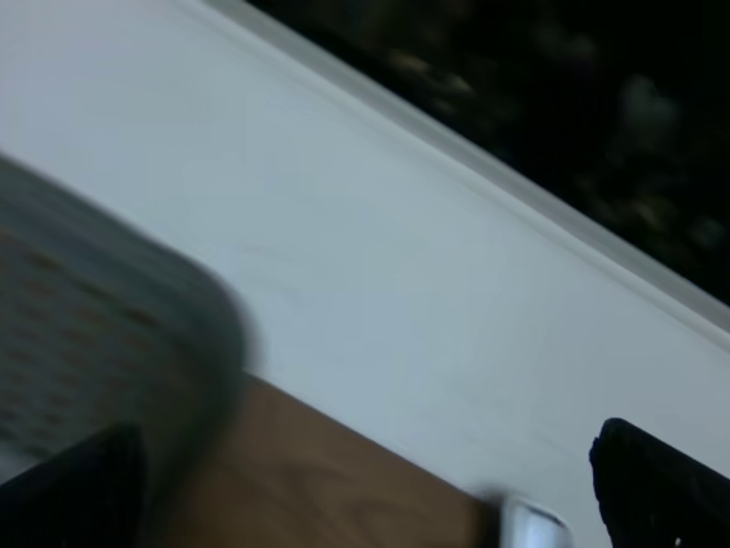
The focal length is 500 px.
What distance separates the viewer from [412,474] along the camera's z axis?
0.637 metres

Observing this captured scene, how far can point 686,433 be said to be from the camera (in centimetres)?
54.3

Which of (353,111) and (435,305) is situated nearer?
(353,111)

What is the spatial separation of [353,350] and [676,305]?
34.2 cm

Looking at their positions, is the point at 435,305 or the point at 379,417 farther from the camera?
the point at 379,417

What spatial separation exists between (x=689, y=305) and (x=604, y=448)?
48.9 centimetres

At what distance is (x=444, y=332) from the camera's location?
548 millimetres

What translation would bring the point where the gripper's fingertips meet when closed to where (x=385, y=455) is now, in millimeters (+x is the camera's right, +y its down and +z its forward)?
(27, 202, 544)

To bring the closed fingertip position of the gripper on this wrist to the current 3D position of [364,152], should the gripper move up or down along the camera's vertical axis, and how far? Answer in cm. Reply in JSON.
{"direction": "up", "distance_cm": 15.1}

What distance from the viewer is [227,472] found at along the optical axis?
524mm

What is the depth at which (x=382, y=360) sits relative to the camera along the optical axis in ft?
1.909

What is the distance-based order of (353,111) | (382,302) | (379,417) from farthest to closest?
(379,417) > (382,302) > (353,111)

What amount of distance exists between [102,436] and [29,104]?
1.958ft

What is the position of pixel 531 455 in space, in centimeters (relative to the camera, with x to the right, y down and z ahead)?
(20.4, 22.3, 60.2)

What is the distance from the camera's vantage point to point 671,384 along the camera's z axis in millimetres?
520

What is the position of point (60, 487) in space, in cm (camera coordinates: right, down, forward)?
(-4.5, 3.1, 7.2)

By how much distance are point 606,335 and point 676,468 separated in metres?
0.484

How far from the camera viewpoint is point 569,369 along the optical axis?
21.11 inches

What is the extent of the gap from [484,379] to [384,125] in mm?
302

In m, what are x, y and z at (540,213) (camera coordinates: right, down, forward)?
(0.170, -0.058, 0.476)

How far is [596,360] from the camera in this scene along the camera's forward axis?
1.722ft

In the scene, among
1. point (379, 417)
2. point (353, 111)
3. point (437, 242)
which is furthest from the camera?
point (379, 417)

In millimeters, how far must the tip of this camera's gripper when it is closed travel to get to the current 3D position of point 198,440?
201

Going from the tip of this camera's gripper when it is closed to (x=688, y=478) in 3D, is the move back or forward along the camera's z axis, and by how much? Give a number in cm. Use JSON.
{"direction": "back", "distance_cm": 2.5}

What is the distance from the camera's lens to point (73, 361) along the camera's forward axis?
1.141ft

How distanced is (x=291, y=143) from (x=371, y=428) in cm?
36.8

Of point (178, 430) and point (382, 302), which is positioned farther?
point (382, 302)
